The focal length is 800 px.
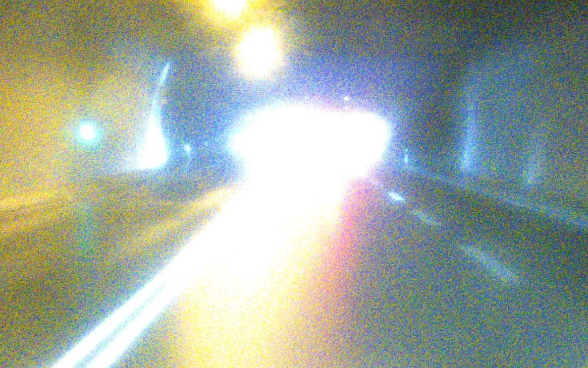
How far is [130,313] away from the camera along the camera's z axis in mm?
7316

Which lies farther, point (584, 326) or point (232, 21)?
point (232, 21)

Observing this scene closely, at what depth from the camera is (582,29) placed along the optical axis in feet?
63.2

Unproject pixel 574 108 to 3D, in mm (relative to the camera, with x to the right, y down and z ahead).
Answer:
(7558, -1921, 21131)

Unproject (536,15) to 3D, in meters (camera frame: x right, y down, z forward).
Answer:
(6.58, -4.35, 21.22)

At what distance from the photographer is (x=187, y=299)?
8.14 m

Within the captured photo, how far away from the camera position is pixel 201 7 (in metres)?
22.9

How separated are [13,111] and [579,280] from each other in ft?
47.0

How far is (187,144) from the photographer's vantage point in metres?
55.4

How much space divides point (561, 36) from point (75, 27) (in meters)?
12.9

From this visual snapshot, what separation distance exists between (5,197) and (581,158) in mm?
13930

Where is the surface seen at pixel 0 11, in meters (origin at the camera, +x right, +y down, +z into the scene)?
(-6.18, -3.48, 17.08)

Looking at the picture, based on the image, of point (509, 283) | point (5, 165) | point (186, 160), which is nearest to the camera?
point (509, 283)

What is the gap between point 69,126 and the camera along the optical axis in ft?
75.1

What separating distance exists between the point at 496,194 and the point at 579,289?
1445 cm

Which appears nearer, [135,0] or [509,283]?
[509,283]

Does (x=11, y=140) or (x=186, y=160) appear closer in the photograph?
(x=11, y=140)

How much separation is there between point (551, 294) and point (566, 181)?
15322mm

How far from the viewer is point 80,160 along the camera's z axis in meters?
23.6

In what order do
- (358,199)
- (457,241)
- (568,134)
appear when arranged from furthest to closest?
(358,199)
(568,134)
(457,241)

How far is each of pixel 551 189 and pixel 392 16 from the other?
6562 mm

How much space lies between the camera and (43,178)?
20.8m

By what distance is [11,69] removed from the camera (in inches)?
724
